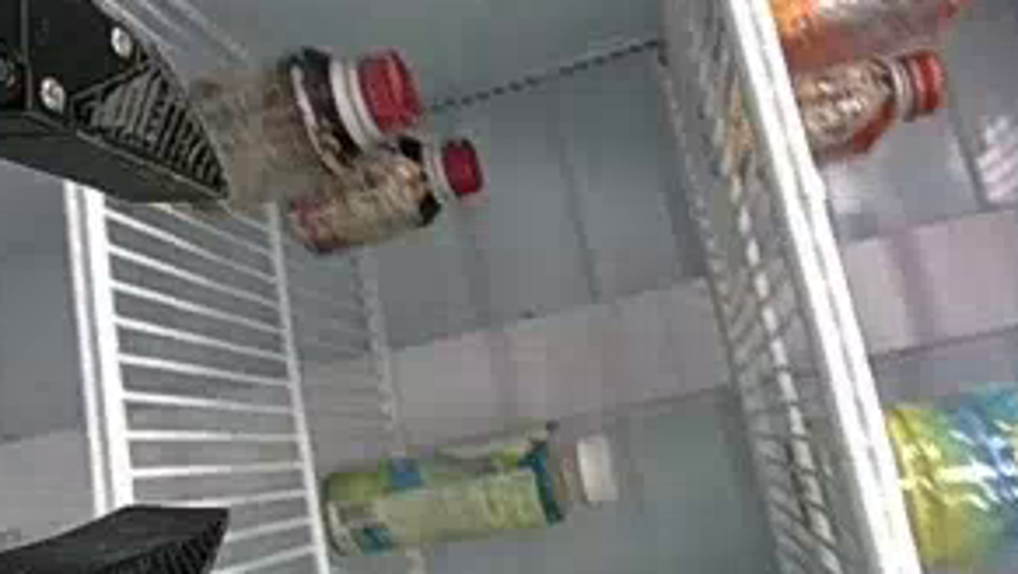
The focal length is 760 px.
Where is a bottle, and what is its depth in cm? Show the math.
Location: (411, 180)
Opposite edges: (299, 239), (474, 151)
Span in pixels = sqrt((474 - 299)^2 + (239 - 151)^2) = 196 px
Physical span: about 13.1 cm
Distance from the camera = focal length * physical span / span in pixels = 760 * 13.1 / 196 = 50.8 cm
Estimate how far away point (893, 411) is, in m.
0.30
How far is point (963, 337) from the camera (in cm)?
53.8
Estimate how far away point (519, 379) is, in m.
0.61
